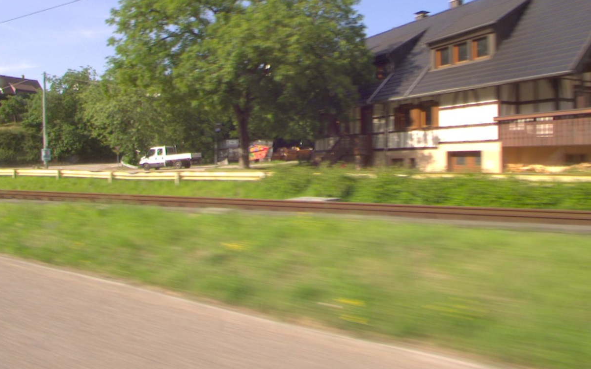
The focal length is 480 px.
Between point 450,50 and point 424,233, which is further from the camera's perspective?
point 450,50

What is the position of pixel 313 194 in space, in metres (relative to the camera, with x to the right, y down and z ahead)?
(0.54, 0.27, 14.19)

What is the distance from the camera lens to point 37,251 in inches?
253

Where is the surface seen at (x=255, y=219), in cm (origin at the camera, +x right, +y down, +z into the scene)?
(-52, 44, 635)

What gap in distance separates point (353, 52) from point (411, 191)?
1566 centimetres

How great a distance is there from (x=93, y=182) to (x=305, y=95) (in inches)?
468

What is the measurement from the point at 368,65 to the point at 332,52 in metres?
2.61

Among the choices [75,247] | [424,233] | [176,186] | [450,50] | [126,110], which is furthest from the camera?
[126,110]

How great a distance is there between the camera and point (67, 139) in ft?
243

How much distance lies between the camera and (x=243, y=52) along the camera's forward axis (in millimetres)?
22045

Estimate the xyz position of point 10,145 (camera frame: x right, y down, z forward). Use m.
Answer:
(-42.56, -5.56, 71.59)

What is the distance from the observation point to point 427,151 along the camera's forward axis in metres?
23.9

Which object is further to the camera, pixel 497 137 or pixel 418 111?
pixel 418 111

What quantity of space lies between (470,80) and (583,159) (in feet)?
17.8

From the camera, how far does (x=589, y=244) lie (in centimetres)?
497

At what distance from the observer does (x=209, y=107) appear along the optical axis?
2831 cm

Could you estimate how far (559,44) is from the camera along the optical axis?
18552mm

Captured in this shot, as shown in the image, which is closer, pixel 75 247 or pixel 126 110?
pixel 75 247

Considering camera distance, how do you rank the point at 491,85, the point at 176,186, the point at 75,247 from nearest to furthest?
1. the point at 75,247
2. the point at 176,186
3. the point at 491,85

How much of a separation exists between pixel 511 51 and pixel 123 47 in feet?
62.0

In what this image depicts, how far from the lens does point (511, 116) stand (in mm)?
19477

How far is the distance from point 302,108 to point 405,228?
21820 mm

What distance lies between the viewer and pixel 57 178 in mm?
22435
